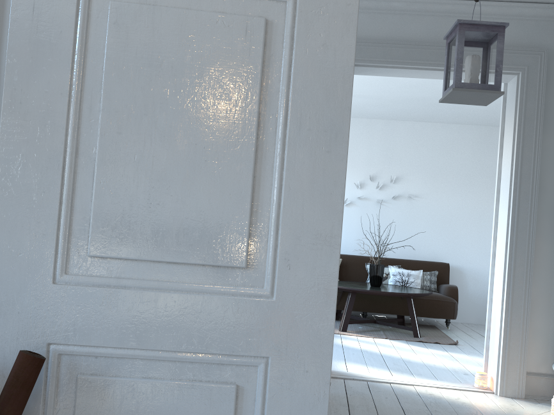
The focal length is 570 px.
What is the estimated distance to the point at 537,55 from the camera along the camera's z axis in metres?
4.11

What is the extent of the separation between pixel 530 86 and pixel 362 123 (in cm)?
417

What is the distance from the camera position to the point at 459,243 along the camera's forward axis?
8.01m

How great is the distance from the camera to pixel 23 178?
3.52 ft

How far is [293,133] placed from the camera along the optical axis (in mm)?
1115

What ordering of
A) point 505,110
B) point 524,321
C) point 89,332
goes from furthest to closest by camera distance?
point 505,110 → point 524,321 → point 89,332

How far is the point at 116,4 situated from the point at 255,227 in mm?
505

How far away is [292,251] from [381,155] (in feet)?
23.9

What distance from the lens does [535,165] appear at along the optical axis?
4.06 metres

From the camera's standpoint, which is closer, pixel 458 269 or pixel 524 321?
pixel 524 321

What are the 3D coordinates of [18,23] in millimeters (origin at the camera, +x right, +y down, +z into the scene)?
(-490, -347, 1084)

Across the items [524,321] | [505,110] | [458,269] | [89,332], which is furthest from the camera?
[458,269]

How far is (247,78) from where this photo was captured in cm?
111

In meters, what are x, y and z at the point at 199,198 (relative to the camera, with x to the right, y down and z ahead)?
(-0.15, -0.02, 1.09)

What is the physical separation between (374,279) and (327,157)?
228 inches

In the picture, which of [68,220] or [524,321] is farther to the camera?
[524,321]

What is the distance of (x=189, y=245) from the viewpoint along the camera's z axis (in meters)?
1.09

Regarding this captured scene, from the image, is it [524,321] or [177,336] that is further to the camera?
[524,321]

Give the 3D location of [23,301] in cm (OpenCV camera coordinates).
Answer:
(-48, 18, 106)

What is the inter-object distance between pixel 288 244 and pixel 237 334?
0.20 meters

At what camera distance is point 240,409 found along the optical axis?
1.09 m

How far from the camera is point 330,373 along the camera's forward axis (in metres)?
1.10

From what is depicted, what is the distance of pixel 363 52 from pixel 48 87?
343cm
